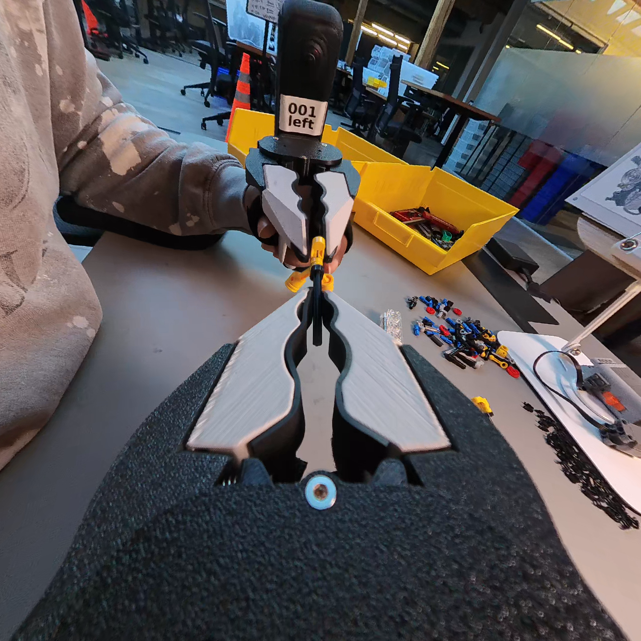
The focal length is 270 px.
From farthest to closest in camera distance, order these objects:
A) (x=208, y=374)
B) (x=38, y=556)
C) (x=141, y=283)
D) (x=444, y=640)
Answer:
(x=141, y=283)
(x=38, y=556)
(x=208, y=374)
(x=444, y=640)

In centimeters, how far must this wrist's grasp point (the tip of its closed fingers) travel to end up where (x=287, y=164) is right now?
13.3

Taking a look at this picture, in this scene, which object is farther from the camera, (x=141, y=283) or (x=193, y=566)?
(x=141, y=283)

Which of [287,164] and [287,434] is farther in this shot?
[287,164]

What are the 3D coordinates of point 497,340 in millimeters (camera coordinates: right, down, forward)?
(247, 27, 374)

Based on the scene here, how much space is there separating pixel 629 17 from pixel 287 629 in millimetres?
6137

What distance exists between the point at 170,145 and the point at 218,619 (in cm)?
38.3

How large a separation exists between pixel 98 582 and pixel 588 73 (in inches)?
227.71

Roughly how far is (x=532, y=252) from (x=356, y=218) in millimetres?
3617

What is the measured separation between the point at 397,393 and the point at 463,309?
1.284ft

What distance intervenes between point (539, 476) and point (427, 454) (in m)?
0.271

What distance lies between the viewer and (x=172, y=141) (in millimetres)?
305

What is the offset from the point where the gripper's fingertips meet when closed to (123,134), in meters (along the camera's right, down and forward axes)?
(-0.206, -0.180, 0.129)

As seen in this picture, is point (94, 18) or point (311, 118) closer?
point (311, 118)

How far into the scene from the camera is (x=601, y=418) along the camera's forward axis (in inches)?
12.22

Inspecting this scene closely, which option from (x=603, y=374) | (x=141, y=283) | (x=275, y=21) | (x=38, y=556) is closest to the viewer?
(x=38, y=556)

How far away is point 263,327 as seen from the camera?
10.5 centimetres

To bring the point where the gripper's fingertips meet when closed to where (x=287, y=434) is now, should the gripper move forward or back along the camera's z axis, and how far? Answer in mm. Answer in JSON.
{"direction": "back", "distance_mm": 83}

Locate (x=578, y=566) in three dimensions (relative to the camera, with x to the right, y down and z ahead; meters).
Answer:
(0.190, 0.181, 0.198)

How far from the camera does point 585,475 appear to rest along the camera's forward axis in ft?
0.838

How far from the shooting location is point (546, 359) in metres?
0.374

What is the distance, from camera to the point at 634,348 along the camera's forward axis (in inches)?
82.22

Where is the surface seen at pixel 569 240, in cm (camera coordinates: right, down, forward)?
(361.7, -115.9, 391.4)

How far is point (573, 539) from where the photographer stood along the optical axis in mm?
211

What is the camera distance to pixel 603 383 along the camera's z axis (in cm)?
31.7

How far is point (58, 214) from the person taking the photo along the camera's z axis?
0.312 meters

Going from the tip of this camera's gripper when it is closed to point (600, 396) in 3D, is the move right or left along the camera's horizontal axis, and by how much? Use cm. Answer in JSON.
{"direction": "right", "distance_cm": 33.8}
